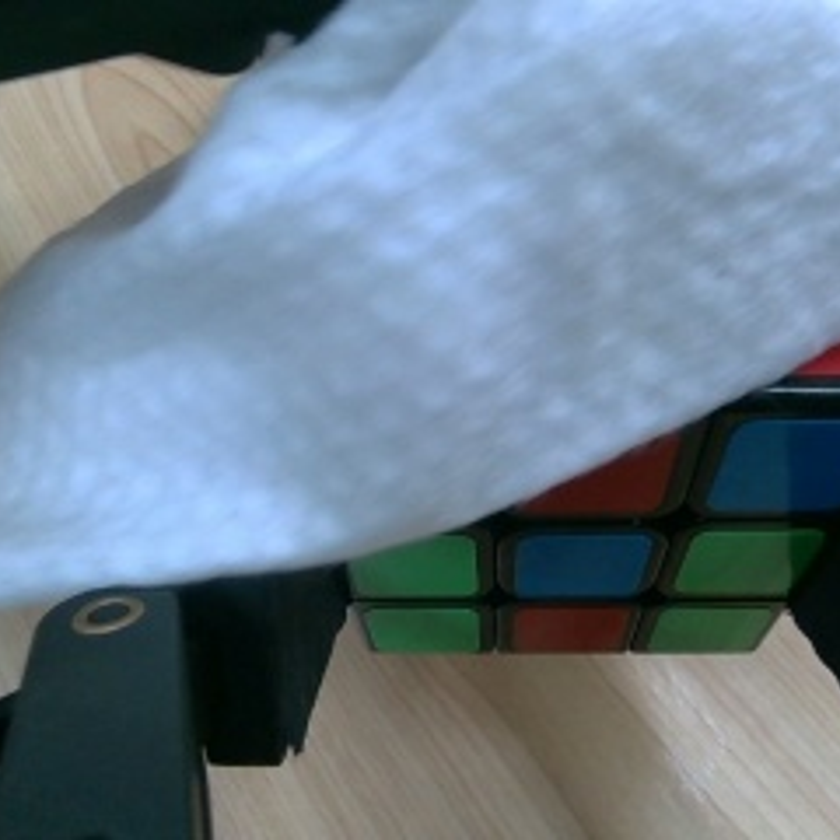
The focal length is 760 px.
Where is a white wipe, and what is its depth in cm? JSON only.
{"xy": [463, 299], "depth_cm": 6.7}
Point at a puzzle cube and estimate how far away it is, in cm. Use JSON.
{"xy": [638, 533], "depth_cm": 7.9}
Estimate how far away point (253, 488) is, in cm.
6.7
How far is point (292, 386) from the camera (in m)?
0.073
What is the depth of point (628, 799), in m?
0.132
